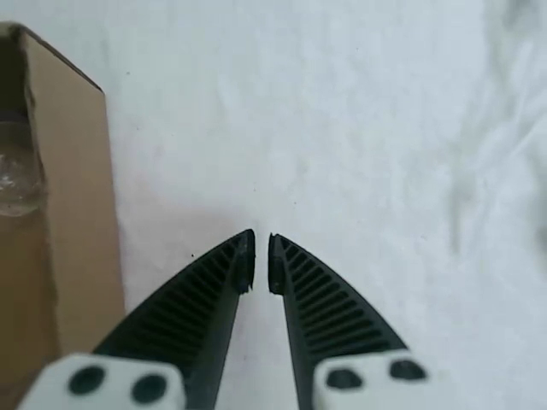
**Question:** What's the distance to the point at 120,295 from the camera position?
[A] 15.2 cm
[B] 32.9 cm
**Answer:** [A] 15.2 cm

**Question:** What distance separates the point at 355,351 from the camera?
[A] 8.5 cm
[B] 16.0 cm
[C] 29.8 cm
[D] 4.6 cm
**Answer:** [A] 8.5 cm

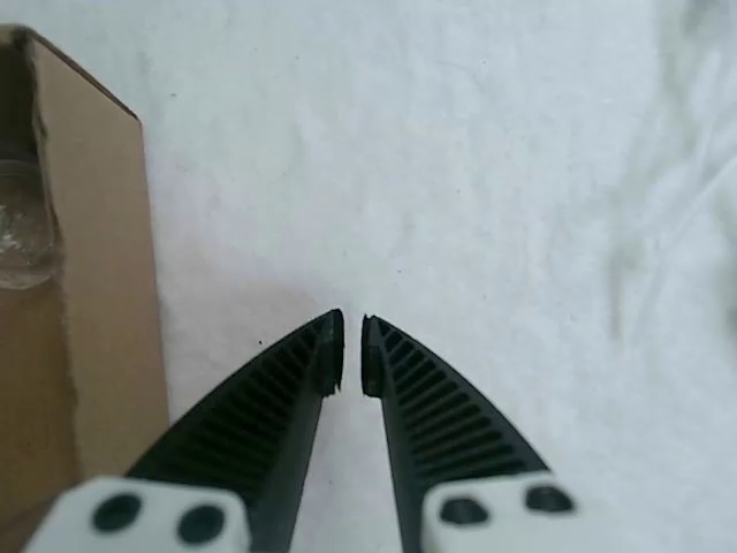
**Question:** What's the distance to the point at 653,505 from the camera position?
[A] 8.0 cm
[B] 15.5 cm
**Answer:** [B] 15.5 cm

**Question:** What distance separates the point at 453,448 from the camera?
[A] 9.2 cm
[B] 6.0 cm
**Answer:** [A] 9.2 cm

